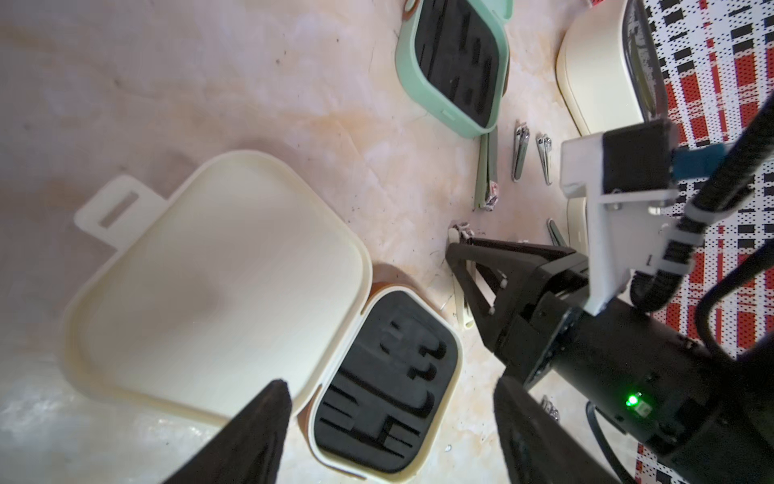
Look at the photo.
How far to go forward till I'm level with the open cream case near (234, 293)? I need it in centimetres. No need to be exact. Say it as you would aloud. Five centimetres
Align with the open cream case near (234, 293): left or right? Left
